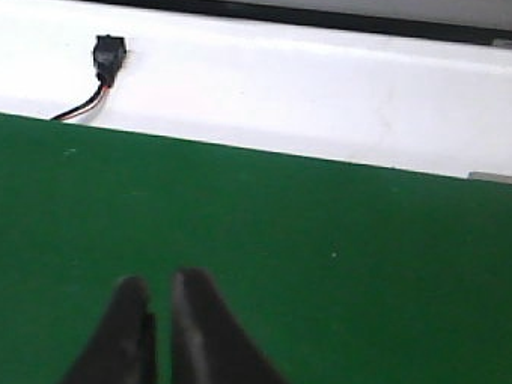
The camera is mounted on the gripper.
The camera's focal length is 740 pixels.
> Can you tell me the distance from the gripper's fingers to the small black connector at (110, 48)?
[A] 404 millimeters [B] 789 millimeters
[A]
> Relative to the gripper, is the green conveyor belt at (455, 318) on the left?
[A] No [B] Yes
[A]
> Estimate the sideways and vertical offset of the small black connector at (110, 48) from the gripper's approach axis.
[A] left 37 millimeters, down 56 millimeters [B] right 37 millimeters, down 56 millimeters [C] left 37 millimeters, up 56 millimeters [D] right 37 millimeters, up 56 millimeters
[A]
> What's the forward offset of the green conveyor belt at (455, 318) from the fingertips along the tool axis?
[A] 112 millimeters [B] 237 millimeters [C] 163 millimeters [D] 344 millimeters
[C]
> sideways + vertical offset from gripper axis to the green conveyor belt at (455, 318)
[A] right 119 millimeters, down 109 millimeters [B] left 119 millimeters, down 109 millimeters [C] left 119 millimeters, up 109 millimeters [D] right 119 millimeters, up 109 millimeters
[A]
